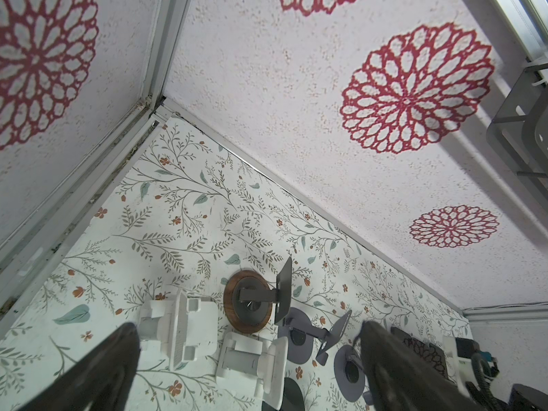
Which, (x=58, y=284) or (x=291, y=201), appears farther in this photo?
(x=291, y=201)

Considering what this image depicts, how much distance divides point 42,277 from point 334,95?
0.494 meters

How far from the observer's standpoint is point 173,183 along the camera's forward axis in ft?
1.275

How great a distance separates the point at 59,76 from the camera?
8.54 inches

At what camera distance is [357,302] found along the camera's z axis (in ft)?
1.827

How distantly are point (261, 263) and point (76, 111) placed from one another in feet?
1.171

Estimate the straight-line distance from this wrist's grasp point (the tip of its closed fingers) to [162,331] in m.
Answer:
0.178

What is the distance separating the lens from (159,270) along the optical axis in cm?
32.5

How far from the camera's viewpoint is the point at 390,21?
33.0cm

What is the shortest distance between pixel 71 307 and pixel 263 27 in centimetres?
44.8

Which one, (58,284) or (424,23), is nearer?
(58,284)

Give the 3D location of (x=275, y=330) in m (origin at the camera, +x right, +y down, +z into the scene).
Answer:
(0.000, 0.203, 0.403)

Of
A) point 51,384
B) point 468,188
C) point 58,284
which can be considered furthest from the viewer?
point 468,188

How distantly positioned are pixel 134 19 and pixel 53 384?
388 mm

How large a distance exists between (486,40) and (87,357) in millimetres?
495

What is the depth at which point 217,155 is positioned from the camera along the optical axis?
473 millimetres

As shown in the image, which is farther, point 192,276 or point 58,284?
point 192,276

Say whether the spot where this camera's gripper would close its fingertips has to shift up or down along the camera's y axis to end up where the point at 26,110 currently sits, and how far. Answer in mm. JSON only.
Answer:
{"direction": "up", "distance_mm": 137}

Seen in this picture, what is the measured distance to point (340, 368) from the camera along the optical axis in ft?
1.498

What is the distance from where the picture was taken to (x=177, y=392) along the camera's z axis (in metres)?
0.285

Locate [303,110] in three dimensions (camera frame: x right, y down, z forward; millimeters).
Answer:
(55, -172, 450)

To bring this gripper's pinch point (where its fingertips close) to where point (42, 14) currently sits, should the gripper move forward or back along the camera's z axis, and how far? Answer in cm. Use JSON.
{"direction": "forward", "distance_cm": 7.3}

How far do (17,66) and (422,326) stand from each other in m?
0.902

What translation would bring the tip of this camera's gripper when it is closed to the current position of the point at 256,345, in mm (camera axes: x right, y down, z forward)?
(-20, 160, 274)

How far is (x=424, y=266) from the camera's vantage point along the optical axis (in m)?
0.775

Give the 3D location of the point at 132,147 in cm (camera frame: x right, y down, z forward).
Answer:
(-25.5, -9.7, 39.0)

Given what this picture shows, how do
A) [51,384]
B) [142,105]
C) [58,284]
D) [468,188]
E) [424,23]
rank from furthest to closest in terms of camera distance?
1. [468,188]
2. [142,105]
3. [424,23]
4. [58,284]
5. [51,384]
